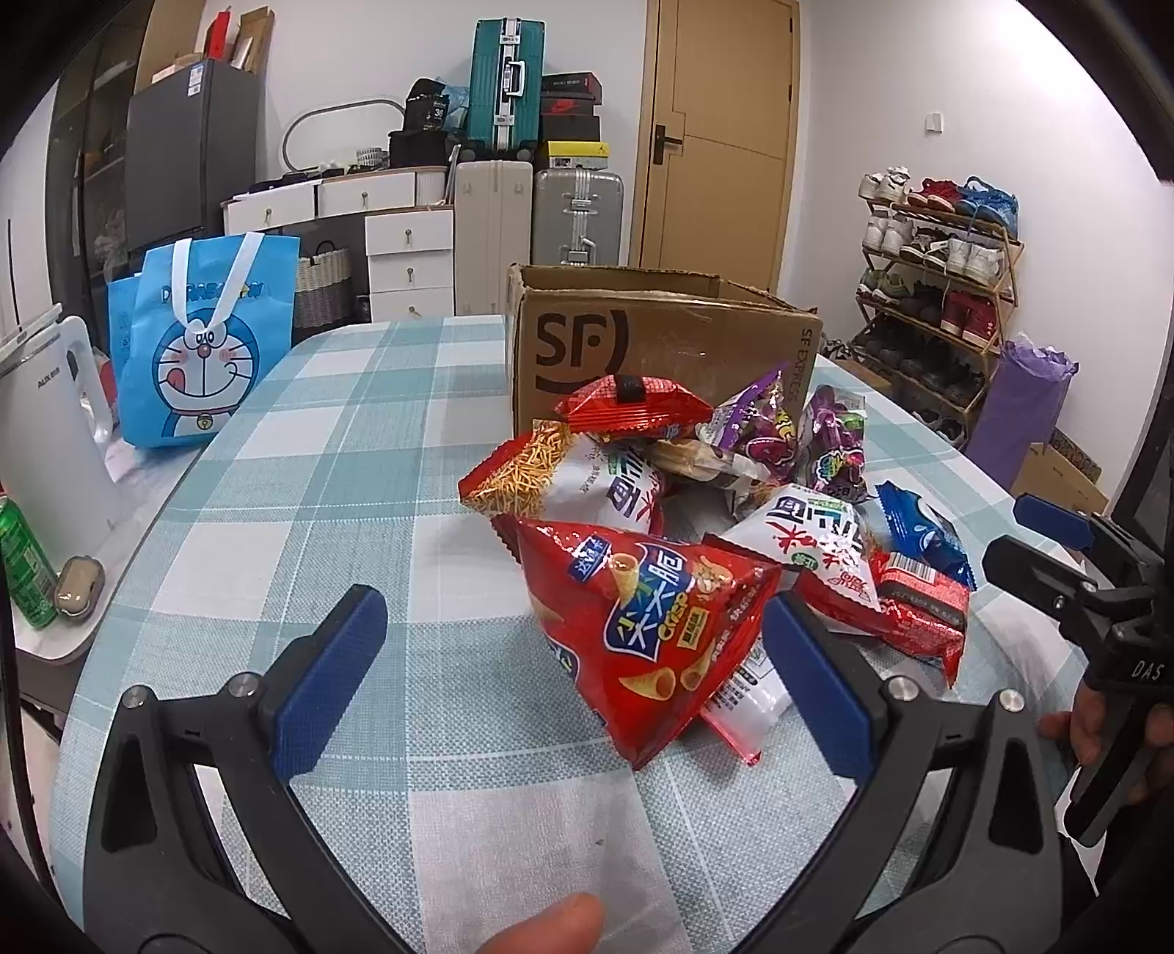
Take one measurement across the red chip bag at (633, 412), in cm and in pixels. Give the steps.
Physical size ≈ 4.1 cm
Edge pixels: (633, 376), (633, 436)
Apparent size = 436 − 376 = 60 px
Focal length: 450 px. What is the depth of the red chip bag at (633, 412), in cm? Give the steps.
Distance = focal length × physical size ÷ apparent size = 450 × 4.1 ÷ 60 = 30.7 cm
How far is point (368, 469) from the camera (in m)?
0.404
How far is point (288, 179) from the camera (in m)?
1.921
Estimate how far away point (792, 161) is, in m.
2.872
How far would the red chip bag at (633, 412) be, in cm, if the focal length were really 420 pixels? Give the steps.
Distance = focal length × physical size ÷ apparent size = 420 × 4.1 ÷ 60 = 28.7 cm
